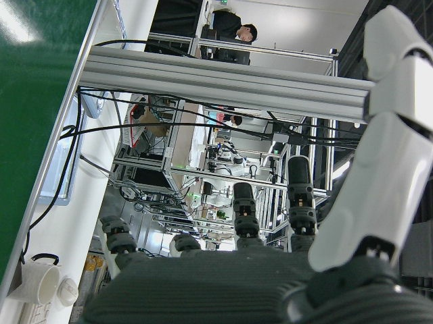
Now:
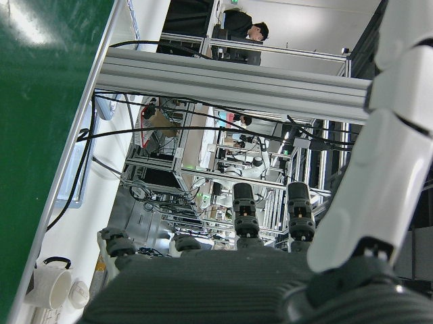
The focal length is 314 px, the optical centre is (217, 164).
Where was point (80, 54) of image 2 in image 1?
[62, 51]
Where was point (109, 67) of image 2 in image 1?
[94, 65]
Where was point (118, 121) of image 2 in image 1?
[105, 120]
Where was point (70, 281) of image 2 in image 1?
[58, 278]
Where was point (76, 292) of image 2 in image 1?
[64, 289]
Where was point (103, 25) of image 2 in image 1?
[86, 24]
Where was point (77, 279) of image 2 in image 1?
[66, 277]
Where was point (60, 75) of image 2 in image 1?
[44, 70]
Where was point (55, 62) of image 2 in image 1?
[39, 58]
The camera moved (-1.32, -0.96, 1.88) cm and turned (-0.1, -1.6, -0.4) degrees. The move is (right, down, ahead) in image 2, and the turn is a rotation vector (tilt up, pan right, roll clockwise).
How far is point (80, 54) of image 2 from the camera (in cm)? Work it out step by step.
Match in image 1: (62, 51)
Lens distortion: small
With the camera's turn undone = (62, 51) rotated by (0.1, 1.6, 0.4) degrees = (73, 51)
Disparity in x = 73 − 80 = -7 px, too small to triangulate
Estimated depth ≈ 28.9 cm
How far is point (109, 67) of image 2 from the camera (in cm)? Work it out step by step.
Match in image 1: (94, 65)
Lens distortion: small
With the camera's turn undone = (94, 65) rotated by (0.1, 1.6, 0.4) degrees = (105, 65)
Disparity in x = 105 − 109 = -4 px, too small to triangulate
Estimated depth ≈ 48.0 cm
